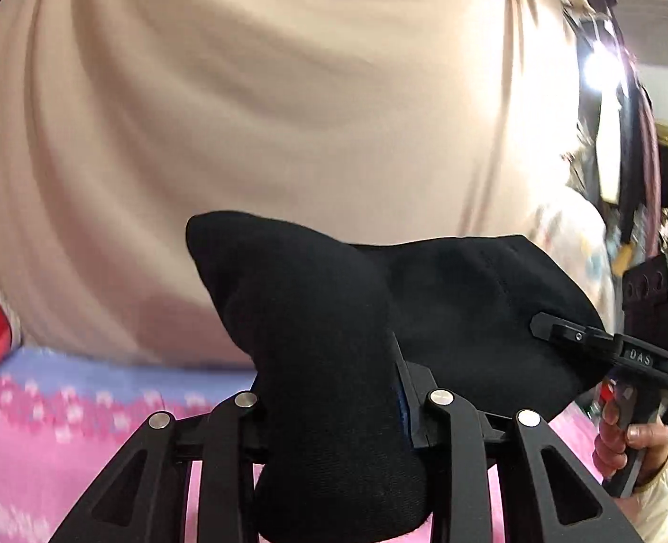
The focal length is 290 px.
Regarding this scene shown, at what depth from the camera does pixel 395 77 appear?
39.0 cm

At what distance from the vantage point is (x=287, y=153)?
391mm

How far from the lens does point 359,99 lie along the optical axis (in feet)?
1.280

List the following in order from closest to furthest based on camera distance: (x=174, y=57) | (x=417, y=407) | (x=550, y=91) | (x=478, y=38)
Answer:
(x=417, y=407) < (x=174, y=57) < (x=478, y=38) < (x=550, y=91)

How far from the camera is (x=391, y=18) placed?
335mm

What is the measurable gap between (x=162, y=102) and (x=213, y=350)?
43.0 cm

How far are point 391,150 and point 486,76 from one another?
28.8 centimetres

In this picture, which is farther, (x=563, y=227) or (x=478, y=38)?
(x=563, y=227)

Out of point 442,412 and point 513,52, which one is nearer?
point 442,412

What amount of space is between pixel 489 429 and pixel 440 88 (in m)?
0.534

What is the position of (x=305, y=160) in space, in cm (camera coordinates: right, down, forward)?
(-4.3, -16.1, 40.6)

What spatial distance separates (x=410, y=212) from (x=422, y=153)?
0.363 feet

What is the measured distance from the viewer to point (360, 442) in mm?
64

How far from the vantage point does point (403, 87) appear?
403 millimetres

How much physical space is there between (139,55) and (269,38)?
18.4 cm

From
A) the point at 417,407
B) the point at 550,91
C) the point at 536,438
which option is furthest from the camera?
the point at 550,91

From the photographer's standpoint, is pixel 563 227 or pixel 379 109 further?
pixel 563 227

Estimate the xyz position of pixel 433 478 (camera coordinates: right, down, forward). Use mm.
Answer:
(26, 55, 60)

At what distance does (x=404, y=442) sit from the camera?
0.216ft

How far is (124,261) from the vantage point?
370 millimetres

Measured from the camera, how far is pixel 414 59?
15.06 inches

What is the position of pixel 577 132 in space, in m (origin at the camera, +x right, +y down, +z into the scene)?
(0.773, -0.444, 0.613)

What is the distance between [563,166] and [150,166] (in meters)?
1.009
